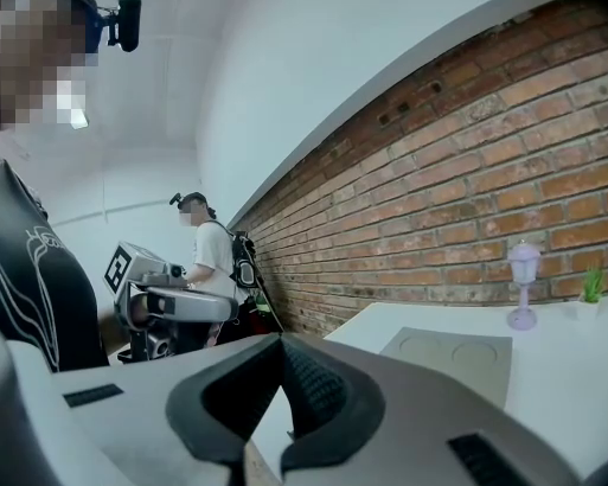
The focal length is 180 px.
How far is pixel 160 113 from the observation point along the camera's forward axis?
1441 millimetres

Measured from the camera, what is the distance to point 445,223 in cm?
44.5

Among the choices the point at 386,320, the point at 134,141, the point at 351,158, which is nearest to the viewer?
the point at 386,320

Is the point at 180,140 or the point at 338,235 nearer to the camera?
the point at 338,235

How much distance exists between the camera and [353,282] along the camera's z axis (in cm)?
75.8

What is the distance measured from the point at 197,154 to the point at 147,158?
0.678 metres

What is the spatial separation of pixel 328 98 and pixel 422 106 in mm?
287

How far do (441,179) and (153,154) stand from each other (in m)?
2.821

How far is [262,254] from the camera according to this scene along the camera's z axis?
4.721 ft

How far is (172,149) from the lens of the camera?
6.140 ft

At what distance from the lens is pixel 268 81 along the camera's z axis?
677 millimetres

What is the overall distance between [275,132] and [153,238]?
6.070ft

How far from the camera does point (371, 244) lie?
65.6 cm

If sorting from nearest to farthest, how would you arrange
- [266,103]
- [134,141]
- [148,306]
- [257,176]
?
[148,306] < [266,103] < [257,176] < [134,141]

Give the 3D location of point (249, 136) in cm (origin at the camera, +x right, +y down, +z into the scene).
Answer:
(-31.0, -62.5, 92.7)

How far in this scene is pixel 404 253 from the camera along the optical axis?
0.561 meters

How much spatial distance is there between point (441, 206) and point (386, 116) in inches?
12.97

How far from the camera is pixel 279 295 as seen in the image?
1348 millimetres

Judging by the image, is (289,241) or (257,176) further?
(289,241)

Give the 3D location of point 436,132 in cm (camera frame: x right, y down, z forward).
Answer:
(37.6, -30.3, 39.7)

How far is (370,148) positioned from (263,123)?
21.96 inches

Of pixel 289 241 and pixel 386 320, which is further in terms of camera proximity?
pixel 289 241

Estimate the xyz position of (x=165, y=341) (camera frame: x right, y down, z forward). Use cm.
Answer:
(-17.4, 12.9, 17.3)
